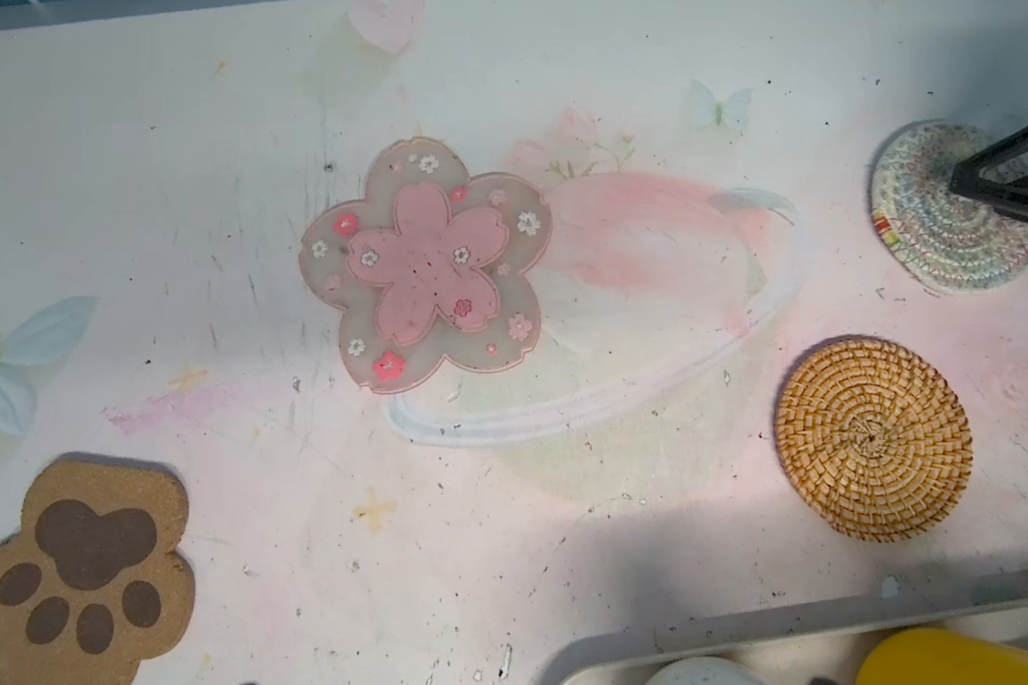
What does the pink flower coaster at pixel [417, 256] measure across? 149 mm
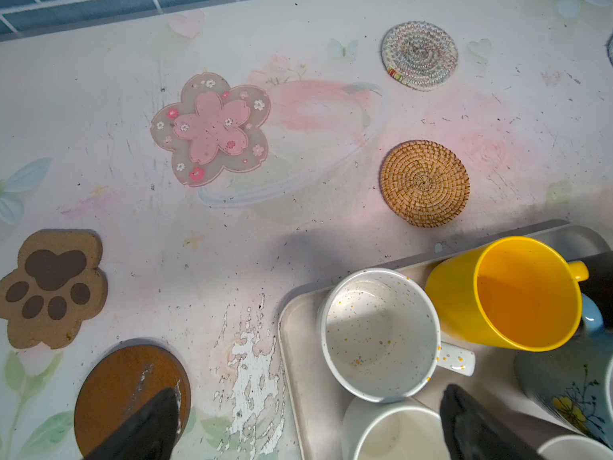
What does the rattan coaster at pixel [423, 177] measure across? 107 mm
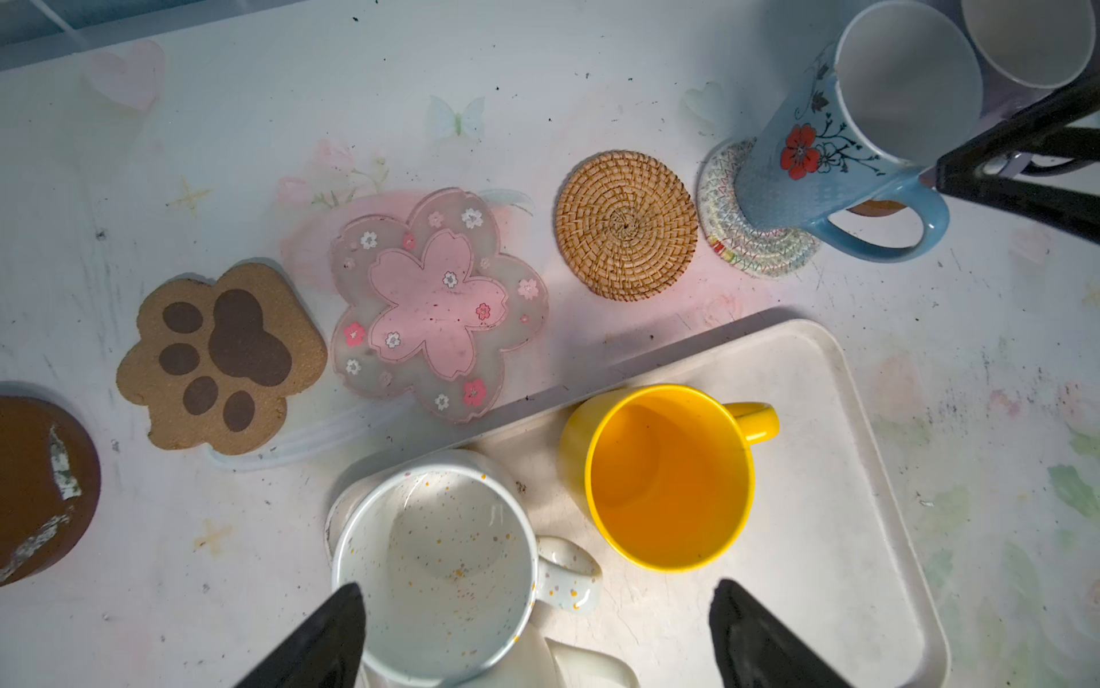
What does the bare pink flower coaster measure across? 139 mm
